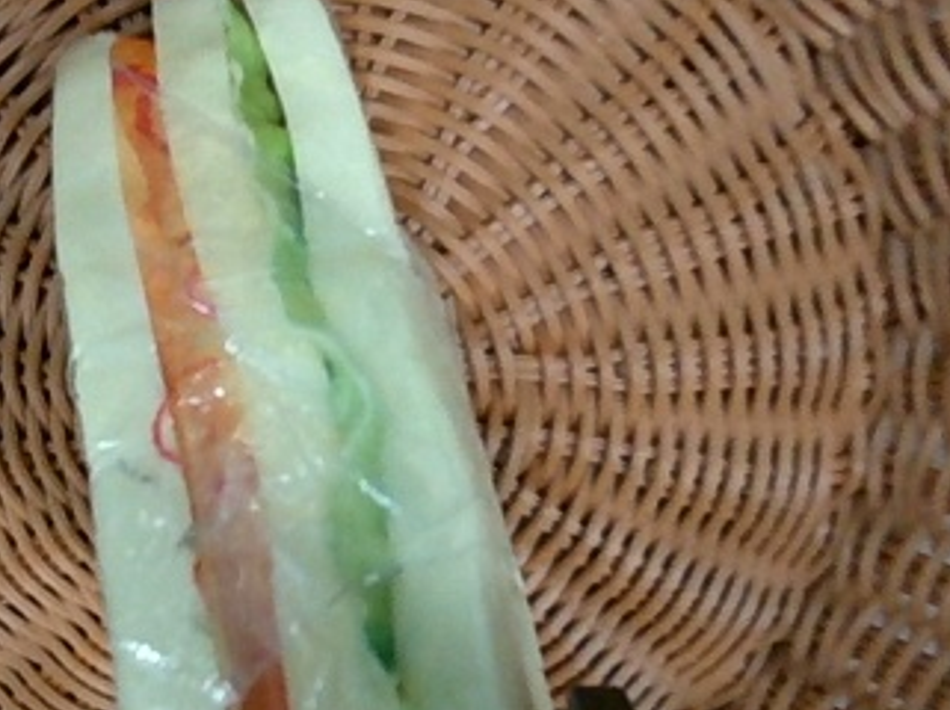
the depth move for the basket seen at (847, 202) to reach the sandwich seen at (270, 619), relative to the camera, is closer
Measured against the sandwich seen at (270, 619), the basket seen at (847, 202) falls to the right in the image.
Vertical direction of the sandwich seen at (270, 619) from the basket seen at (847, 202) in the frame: down
